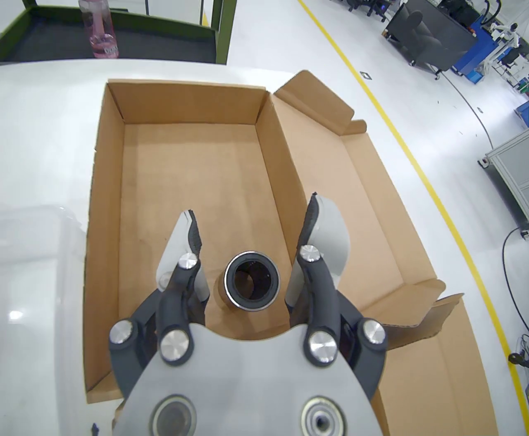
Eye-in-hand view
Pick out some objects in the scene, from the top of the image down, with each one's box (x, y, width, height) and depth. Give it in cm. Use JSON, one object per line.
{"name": "pink plastic bottle", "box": [79, 0, 40, 59], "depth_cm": 48.7}
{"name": "brown cardboard box", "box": [83, 71, 372, 331], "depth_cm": 31.0}
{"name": "black cylindrical ring", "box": [219, 251, 61, 60], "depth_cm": 22.8}

